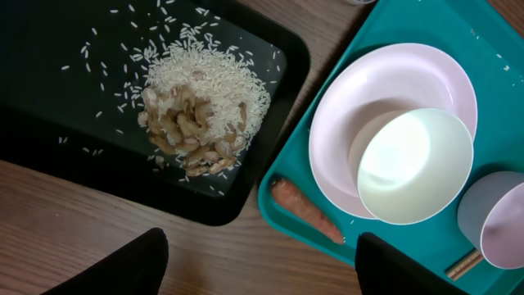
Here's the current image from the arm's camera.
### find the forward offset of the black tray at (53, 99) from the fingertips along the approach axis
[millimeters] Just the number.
157

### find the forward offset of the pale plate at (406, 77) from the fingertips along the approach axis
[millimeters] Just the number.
202

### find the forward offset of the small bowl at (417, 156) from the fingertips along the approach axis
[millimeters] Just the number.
189

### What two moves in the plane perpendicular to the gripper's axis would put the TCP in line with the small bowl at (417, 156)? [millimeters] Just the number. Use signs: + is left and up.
[-173, -65]

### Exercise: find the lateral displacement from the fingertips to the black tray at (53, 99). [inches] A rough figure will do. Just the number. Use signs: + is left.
7

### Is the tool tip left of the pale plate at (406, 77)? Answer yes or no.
yes

